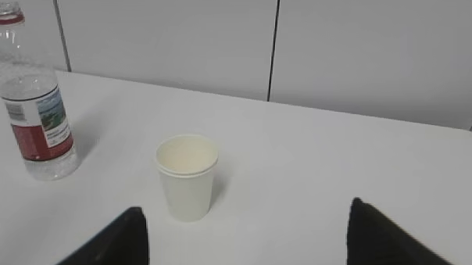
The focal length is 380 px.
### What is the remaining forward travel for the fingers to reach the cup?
10.7 in.

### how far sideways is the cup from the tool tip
2.5 in left, more or less.

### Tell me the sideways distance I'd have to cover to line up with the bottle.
Just about 9.6 in left.

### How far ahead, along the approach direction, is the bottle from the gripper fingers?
About 13.5 in, forward only.

